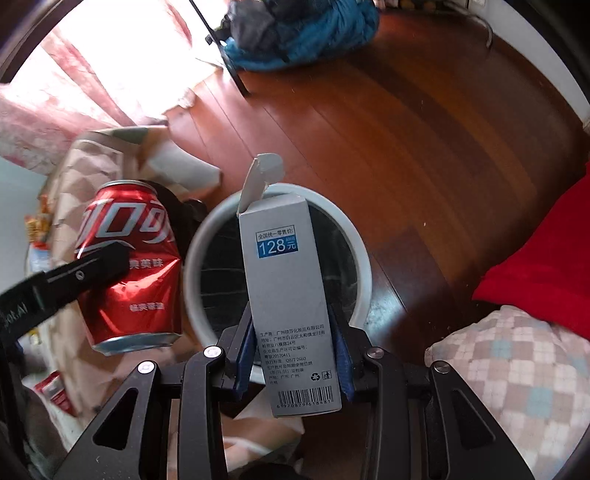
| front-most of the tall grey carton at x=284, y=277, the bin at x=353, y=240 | tall grey carton |
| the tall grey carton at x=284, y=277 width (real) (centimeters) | 3 |
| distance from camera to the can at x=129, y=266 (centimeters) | 11 |
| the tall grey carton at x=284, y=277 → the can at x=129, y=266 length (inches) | 4 |
